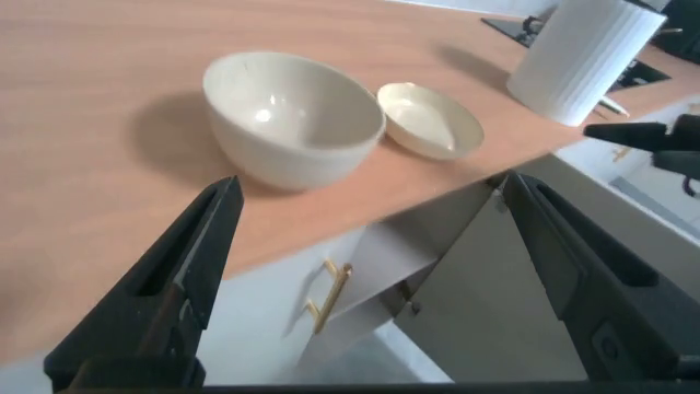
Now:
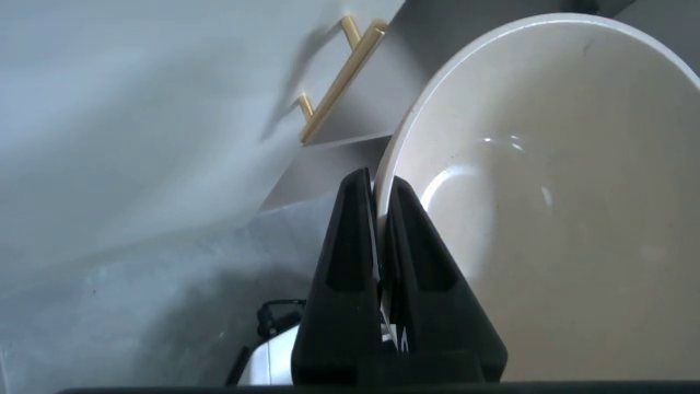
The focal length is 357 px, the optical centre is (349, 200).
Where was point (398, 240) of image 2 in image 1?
on the gripper
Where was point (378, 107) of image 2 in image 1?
[365, 270]
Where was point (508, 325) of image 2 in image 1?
out of view
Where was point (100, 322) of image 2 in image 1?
out of view
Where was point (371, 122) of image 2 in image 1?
[362, 284]
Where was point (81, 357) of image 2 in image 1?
out of view
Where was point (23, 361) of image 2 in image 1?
out of view
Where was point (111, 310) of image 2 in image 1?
out of view
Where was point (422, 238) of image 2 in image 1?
on the gripper
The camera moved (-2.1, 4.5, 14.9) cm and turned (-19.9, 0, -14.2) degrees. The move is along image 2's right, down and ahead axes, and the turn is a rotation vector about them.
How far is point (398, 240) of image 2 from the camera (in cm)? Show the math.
In image 1: it moves with the camera, so can't triangulate
Depth by eye: about 9.2 cm
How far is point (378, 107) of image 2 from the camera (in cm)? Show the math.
In image 1: (365, 270)
Lens distortion: small
Corrected for the turn = (365, 270) rotated by (19.9, 0, 14.2) degrees = (363, 148)
Shift in y = 148 - 107 = 41 px
Pixels from centre = 148 - 200 = -52 px
Depth = (focal length * move down - pixels from centre * move ahead) / shift = (357 * 4.5 - (-52) * 14.9) / 41 = (1606.5 - (-774.8)) / 41 = 2381.3 / 41 = 58.1 cm
